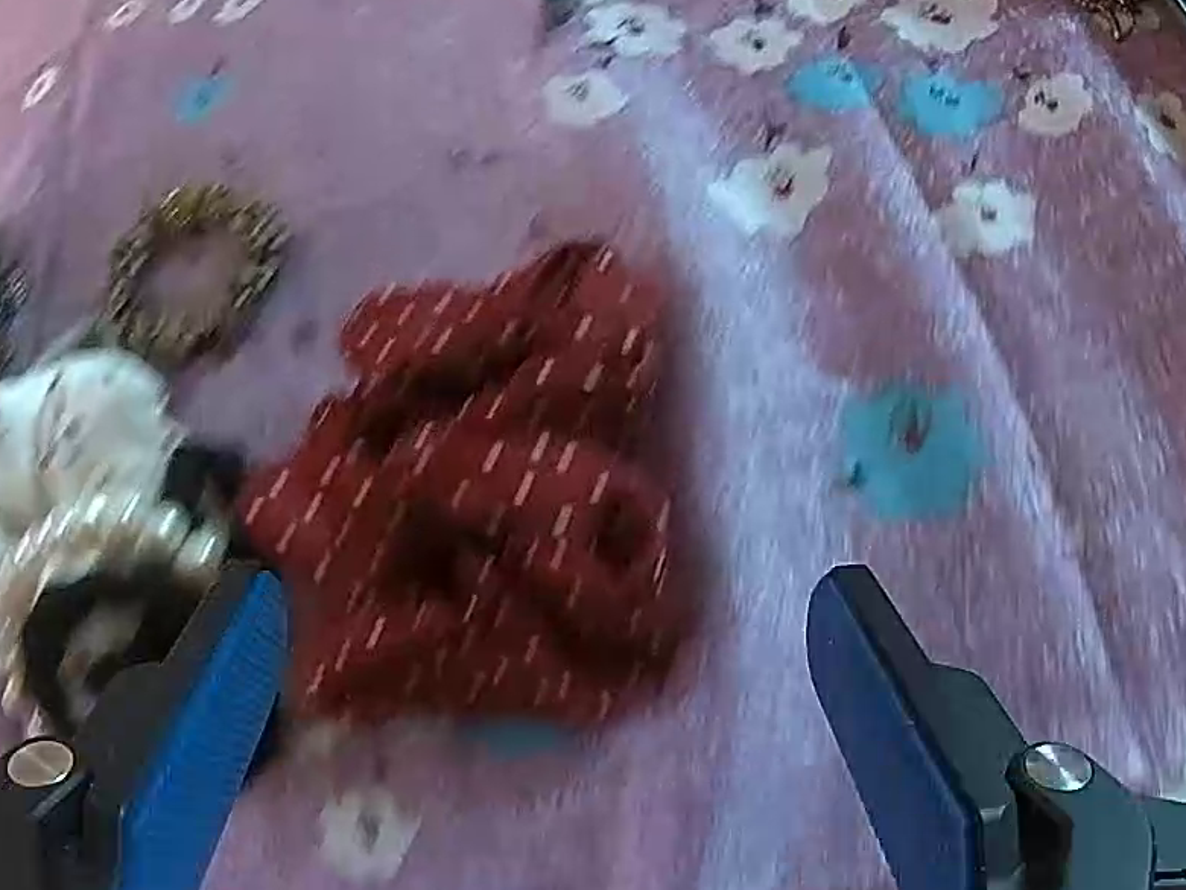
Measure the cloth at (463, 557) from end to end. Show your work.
Real span ≈ 7.8 cm
Opposite edges: (441, 285), (476, 714)
Span in pixels = √((476 - 441)² + (714 - 285)²) = 430 px
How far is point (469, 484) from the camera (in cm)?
15.0
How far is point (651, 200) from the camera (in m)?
0.201
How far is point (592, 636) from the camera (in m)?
0.144
